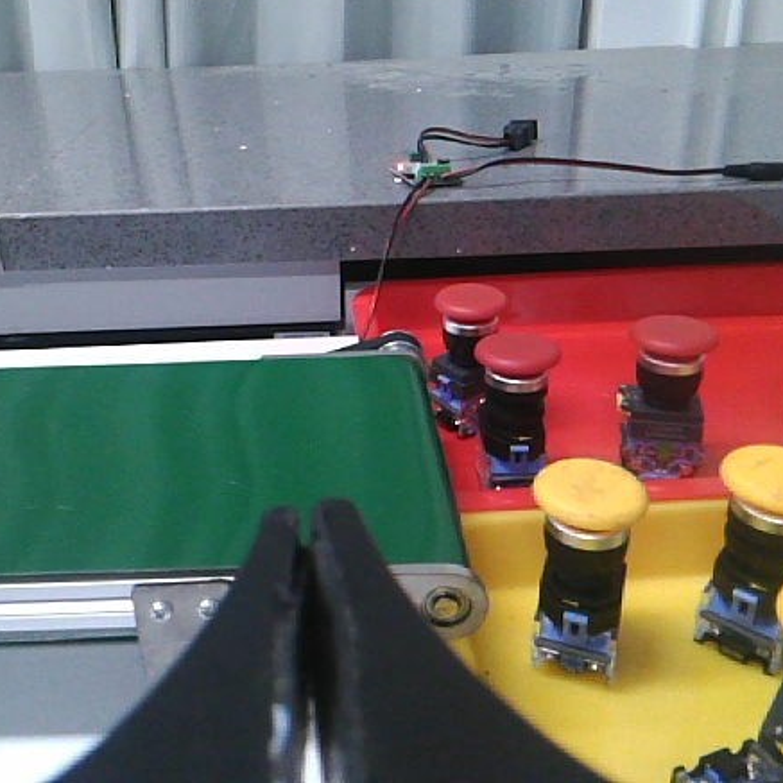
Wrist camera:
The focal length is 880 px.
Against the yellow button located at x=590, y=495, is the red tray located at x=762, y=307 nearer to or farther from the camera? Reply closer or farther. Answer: Farther
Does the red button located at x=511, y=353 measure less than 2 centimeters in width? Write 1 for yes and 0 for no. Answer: 0
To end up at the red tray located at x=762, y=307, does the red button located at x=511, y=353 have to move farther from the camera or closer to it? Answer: Farther
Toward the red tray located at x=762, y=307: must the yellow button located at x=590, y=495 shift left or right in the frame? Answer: Right
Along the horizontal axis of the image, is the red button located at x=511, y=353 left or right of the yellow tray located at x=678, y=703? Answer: Left
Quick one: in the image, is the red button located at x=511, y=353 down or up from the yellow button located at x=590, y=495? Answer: Up
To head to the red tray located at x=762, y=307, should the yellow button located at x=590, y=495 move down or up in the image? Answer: Up
